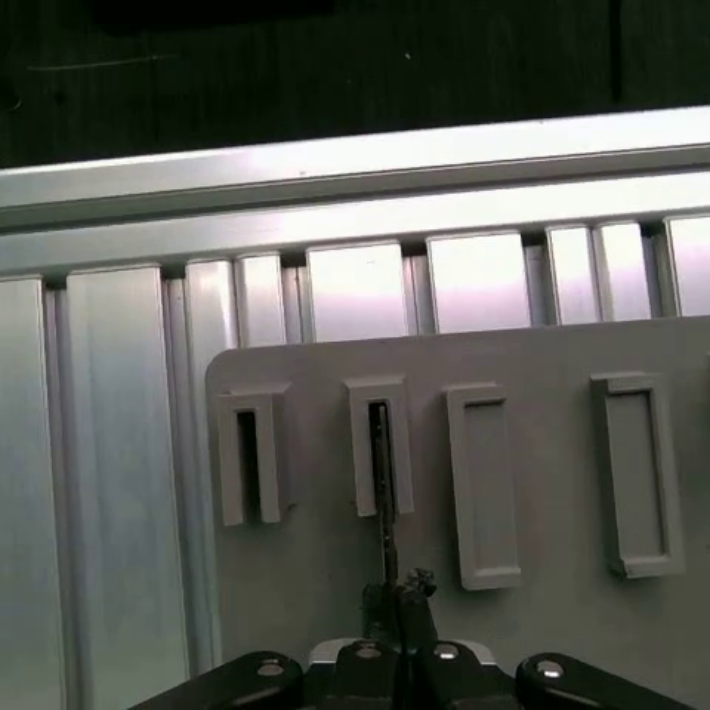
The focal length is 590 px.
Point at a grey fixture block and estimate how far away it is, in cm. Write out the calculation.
Position in the image: (629, 400)
Edges: (628, 373), (647, 575)
Apparent size = sqrt((647 - 628)^2 + (575 - 373)^2) = 203 px
Real size: about 5.8 cm
Distance from the camera = focal length * real size / apparent size = 590 * 5.8 / 203 = 16.9 cm
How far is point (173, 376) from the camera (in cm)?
18.8
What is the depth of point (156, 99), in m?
1.005
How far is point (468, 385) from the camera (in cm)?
17.7
